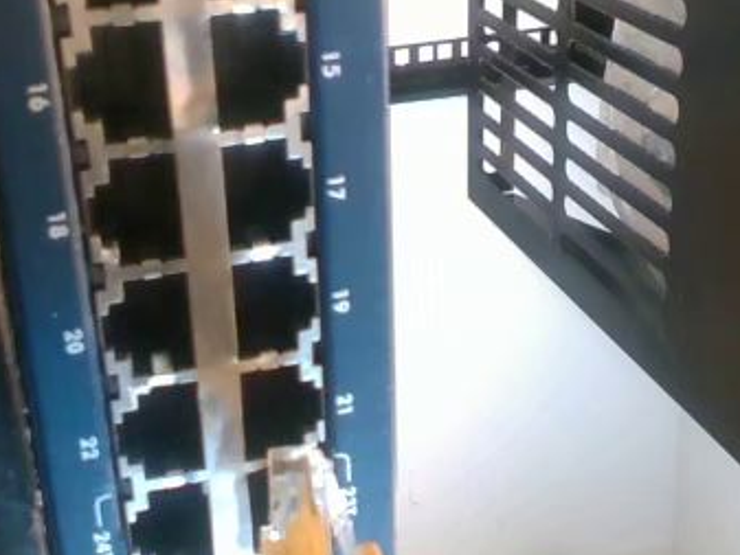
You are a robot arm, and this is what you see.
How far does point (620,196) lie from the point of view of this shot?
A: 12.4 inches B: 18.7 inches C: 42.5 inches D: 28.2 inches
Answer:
B
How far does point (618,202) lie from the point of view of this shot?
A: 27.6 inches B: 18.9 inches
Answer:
B
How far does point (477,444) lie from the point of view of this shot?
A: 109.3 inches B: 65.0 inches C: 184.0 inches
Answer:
C
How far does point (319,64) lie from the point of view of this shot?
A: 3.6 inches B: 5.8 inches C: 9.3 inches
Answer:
B
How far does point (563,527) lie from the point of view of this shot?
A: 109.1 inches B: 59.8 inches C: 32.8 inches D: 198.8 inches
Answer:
D
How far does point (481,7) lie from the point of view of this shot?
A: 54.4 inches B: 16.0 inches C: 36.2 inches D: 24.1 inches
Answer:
D
